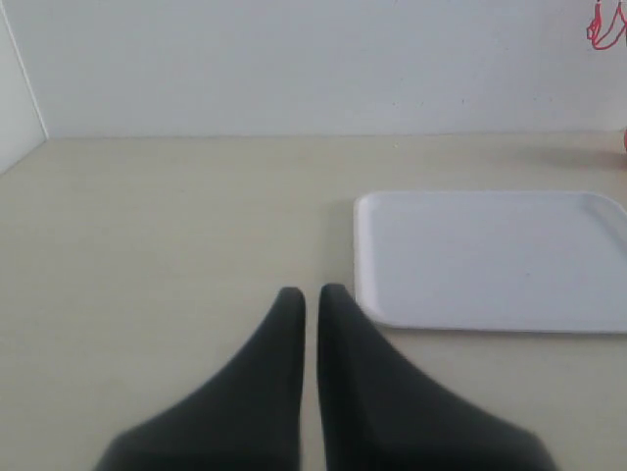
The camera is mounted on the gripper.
depth of the white tray at [372, 285]: 41 cm
farther from viewpoint the side wall at [18, 88] vs point [398, 183]: the side wall at [18, 88]
more distant of point [130, 137] / point [53, 215]: point [130, 137]
